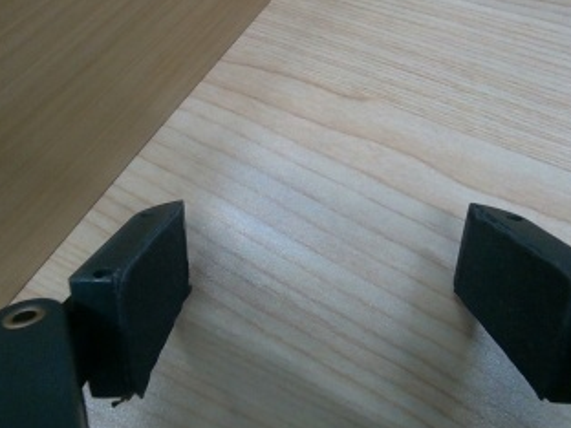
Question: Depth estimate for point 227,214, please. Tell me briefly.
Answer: The camera is 4.5in from point 227,214.

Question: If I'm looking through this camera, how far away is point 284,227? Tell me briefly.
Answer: Its depth is about 4.4in.

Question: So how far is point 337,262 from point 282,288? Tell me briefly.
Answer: About 0.6in apart.

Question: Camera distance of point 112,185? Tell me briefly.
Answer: Roughly 4.7in from the viewpoint.

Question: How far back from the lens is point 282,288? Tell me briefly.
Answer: Its depth is about 4.1in.

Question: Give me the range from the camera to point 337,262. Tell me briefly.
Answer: Maybe 4.2in.

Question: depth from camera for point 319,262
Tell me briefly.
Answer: Somewhere near 4.2in.

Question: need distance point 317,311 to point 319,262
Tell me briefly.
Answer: 0.5in

